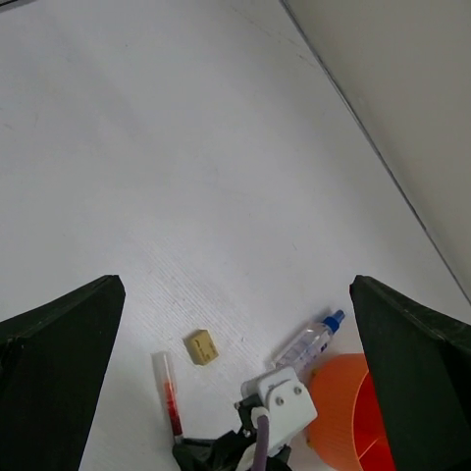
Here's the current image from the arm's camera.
Q1. Where's the round orange organiser located at x=345, y=434 relative to the claw, left or right? Return JSON.
A1. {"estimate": "right"}

Q2. What forward advance puts the fingertips level with the round orange organiser located at x=345, y=434 in m? Return JSON.
A2. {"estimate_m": 0.015}

